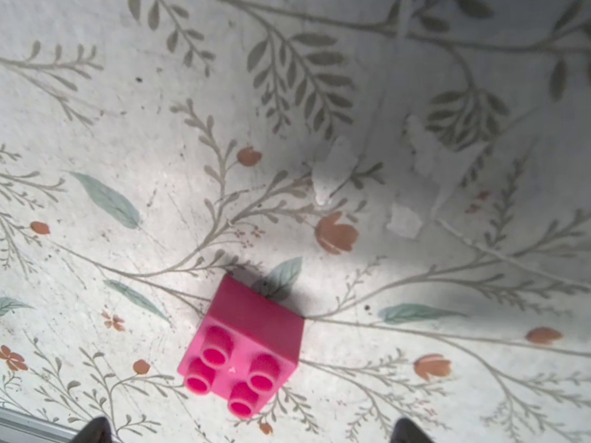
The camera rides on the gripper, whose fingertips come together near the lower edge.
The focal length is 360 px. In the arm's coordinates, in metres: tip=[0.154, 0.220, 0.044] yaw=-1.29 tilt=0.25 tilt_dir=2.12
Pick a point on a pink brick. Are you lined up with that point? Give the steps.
Pink brick: pixel (239, 362)
Where the gripper would land: (270, 384)
Offset right in the picture ≈ -0.011 m
Offset up in the picture ≈ 0.002 m
Picture right, in the arm's axes = (cos(yaw), sin(yaw)) = (cos(-1.29), sin(-1.29)) = (0.277, -0.961)
Picture up, in the arm's axes = (-sin(yaw), cos(yaw)) = (0.961, 0.277)
Move = offset right · picture right + offset up · picture up = -0.011 · (0.277, -0.961) + 0.002 · (0.961, 0.277) = (-0.001, 0.011) m
Goal = tip + move = (0.154, 0.220) + (-0.001, 0.011) = (0.153, 0.231) m
Distance to move = √((-0.001)² + 0.011²) = 0.011 m
Lined up (within 0.02 m)? 0.011 < 0.02, so yes
